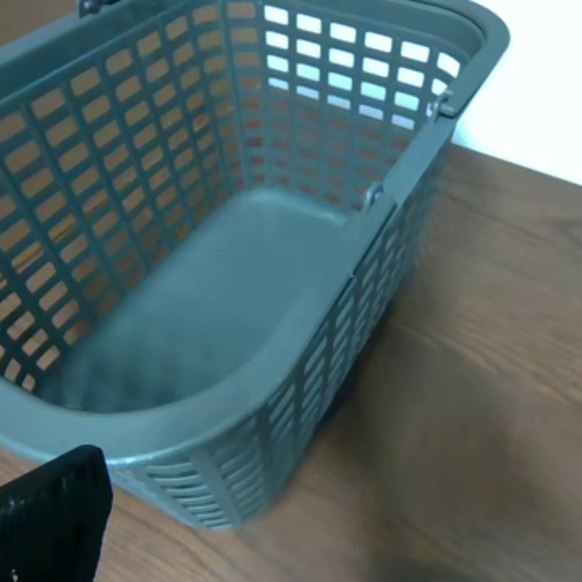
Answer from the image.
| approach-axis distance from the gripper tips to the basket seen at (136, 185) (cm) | 39.8 |
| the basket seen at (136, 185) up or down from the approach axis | down |
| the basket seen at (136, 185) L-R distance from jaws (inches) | left 8.0 |
